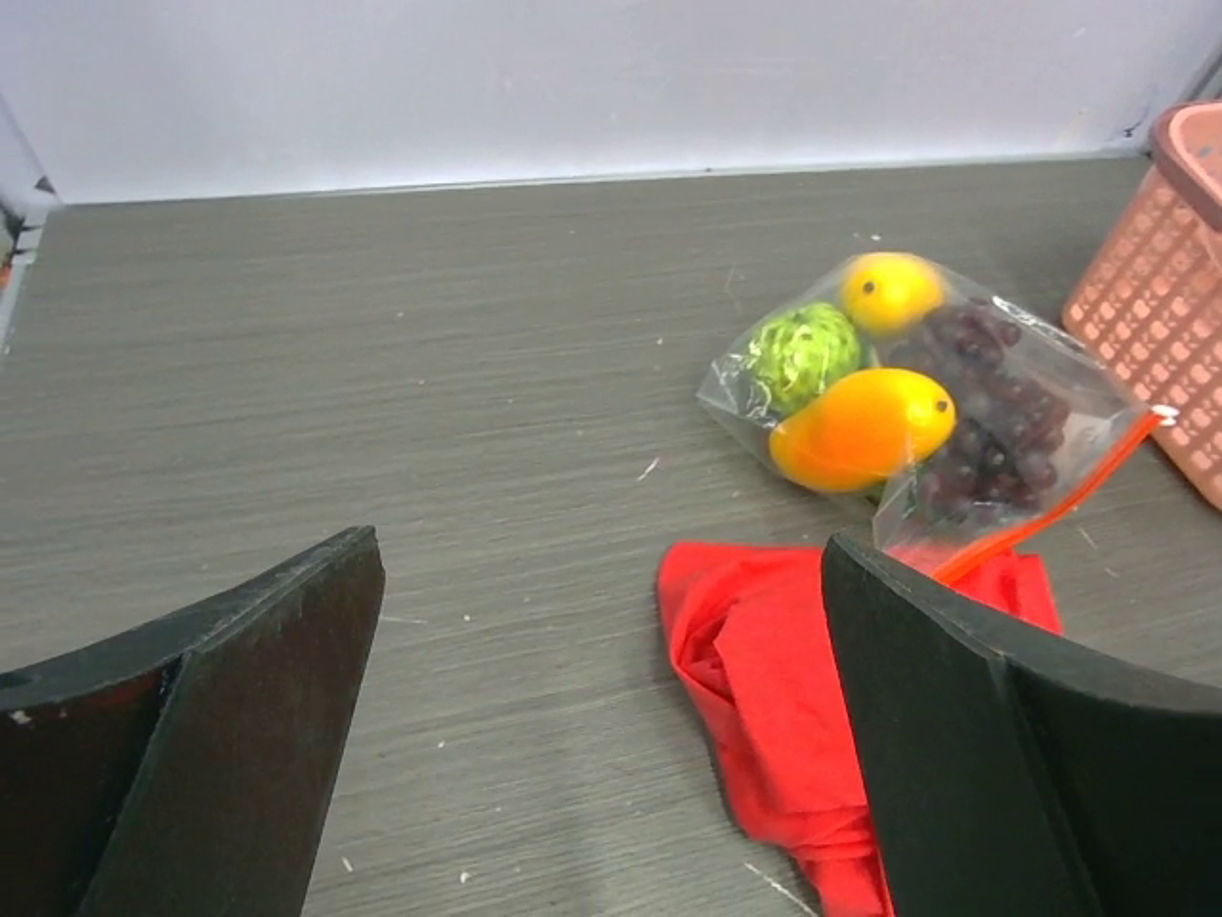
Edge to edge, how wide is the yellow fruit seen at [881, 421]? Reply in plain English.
The breadth of the yellow fruit seen at [881, 421] is about 6.4 centimetres.
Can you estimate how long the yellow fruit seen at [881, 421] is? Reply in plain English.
The physical length of the yellow fruit seen at [881, 421] comes to roughly 11.3 centimetres.
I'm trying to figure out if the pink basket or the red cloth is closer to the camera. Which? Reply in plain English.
Of the pink basket and the red cloth, nearest the camera position is the red cloth.
